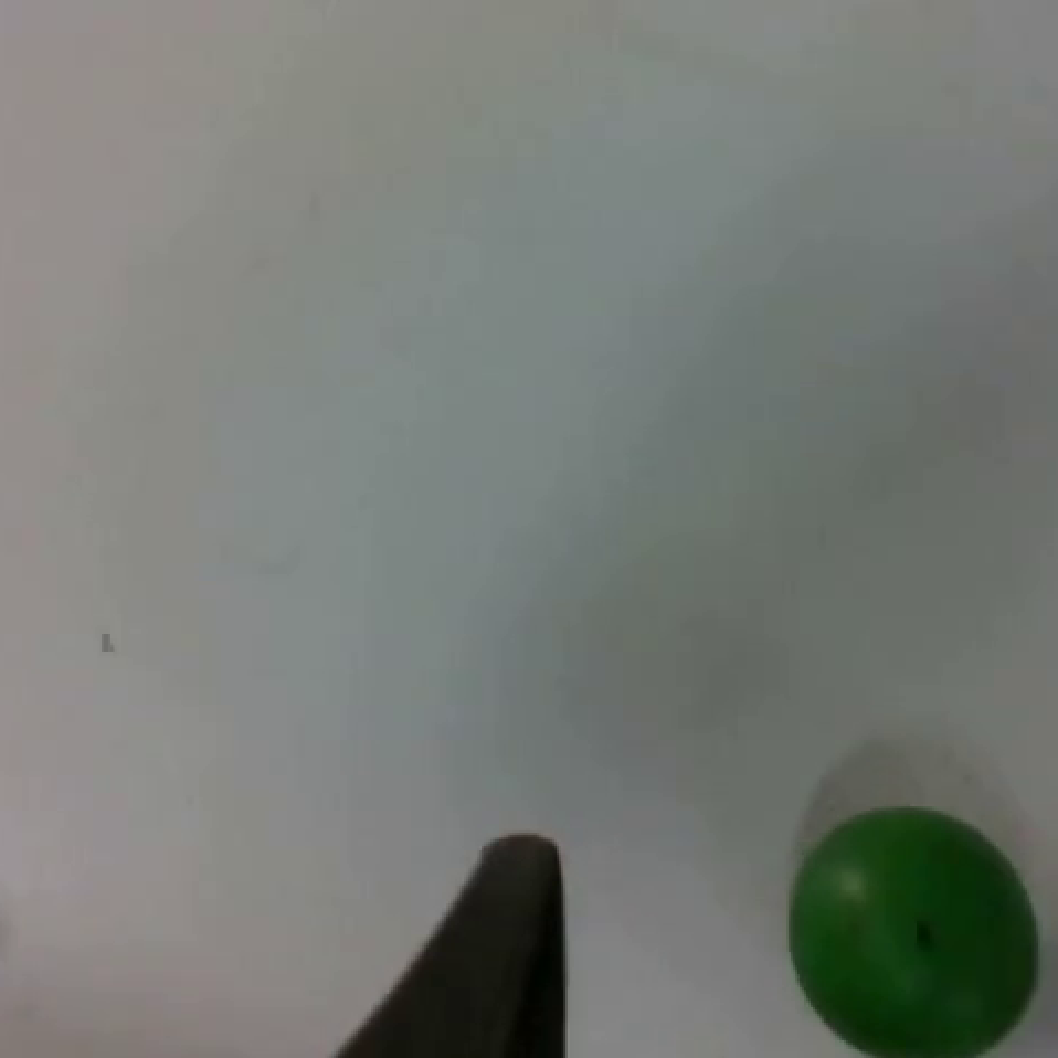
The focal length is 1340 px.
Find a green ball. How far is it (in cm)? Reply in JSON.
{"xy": [915, 937], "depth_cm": 22.6}
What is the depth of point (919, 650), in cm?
27.8
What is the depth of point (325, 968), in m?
0.265
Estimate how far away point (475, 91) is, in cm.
31.5
